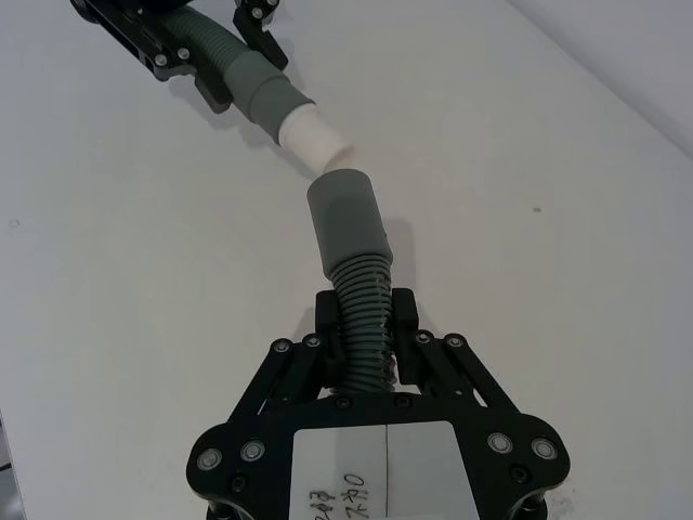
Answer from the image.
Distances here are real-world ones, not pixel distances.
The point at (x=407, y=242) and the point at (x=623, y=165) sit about 16.8 cm from each other.
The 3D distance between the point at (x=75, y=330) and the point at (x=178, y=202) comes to 9.3 cm.
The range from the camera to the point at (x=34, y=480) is 19.3 cm.
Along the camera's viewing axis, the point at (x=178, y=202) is 26.4 cm out.
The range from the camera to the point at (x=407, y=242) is 25.7 cm.
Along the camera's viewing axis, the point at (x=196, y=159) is 27.8 cm out.
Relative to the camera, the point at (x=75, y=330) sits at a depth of 22.5 cm.
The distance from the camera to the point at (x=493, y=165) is 28.6 cm.
